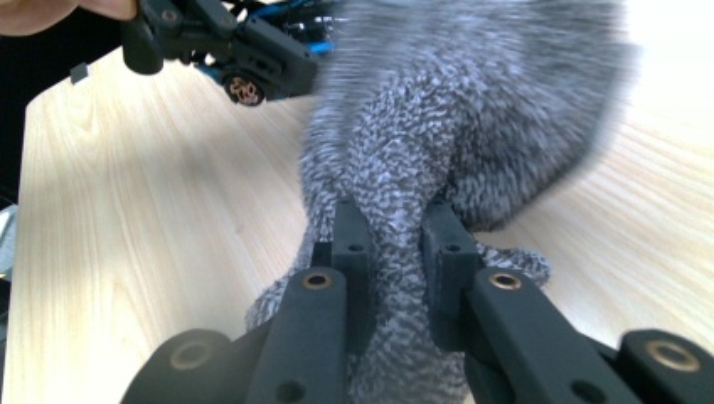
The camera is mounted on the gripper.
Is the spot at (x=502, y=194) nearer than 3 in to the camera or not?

No

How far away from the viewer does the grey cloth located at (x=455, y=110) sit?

From the lens, the grey cloth located at (x=455, y=110) is about 3.6 in away.

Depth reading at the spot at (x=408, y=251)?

Relative to the camera, the spot at (x=408, y=251) sits at a depth of 3.4 in.

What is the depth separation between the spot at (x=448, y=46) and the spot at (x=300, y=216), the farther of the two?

The distance from the camera to the spot at (x=300, y=216) exceeds that to the spot at (x=448, y=46) by 4.5 in.

